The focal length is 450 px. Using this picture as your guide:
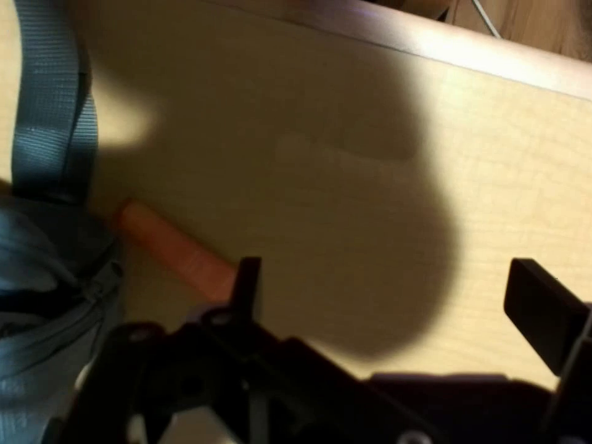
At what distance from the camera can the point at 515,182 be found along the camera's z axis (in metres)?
0.299

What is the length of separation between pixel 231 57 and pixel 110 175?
101 millimetres

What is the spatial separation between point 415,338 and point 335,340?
58 mm

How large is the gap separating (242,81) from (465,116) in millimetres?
141

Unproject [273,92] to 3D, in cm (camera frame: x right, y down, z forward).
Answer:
(-1.3, -7.8, 27.2)

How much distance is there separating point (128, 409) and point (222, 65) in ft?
0.728

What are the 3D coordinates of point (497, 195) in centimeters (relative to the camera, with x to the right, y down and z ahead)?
(13.4, -1.7, 29.9)

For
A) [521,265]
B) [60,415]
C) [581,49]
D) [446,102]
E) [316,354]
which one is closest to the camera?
[316,354]

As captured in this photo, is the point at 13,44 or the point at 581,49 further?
the point at 581,49

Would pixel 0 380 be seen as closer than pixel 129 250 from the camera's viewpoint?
Yes

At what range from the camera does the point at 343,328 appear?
1.022 ft

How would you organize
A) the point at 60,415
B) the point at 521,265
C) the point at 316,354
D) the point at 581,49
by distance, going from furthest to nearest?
the point at 581,49 > the point at 60,415 > the point at 521,265 > the point at 316,354

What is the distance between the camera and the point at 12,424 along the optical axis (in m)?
0.169

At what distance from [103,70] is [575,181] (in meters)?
0.306

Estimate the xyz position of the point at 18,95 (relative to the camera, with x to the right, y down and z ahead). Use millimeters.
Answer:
(-158, -72, 260)

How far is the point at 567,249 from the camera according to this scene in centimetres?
31.3

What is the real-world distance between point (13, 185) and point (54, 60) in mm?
72

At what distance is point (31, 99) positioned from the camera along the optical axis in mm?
244

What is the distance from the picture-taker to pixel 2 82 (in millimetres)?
258

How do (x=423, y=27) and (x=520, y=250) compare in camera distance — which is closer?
(x=423, y=27)

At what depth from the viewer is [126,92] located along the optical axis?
0.868ft

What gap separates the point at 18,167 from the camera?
0.806 feet

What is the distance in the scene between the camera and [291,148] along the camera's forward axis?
0.920 ft
